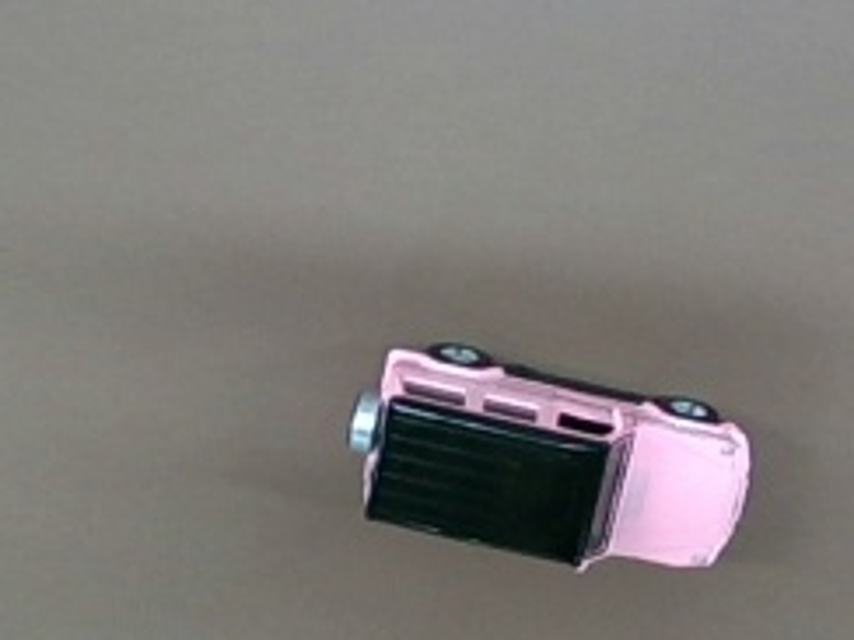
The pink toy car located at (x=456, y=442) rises five centimetres from the table.
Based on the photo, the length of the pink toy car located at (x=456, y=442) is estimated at thirteen centimetres.
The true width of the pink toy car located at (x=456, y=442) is six centimetres.
